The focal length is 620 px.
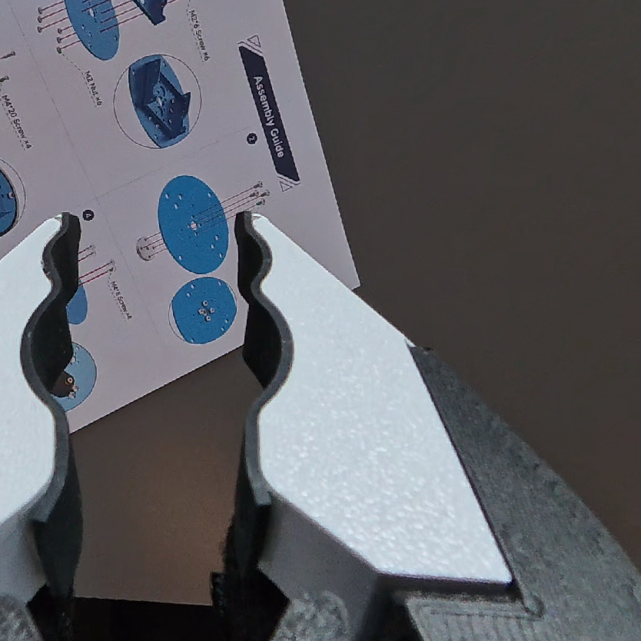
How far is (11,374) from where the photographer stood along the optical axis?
0.266ft

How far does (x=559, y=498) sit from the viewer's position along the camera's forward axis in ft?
0.27

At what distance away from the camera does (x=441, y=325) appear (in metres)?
0.39

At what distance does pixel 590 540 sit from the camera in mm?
78

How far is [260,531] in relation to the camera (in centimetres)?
7.5

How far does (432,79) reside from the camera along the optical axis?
12.62 inches

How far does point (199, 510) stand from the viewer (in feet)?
1.16

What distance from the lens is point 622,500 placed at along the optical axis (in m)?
0.55

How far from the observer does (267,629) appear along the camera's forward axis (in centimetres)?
39.4
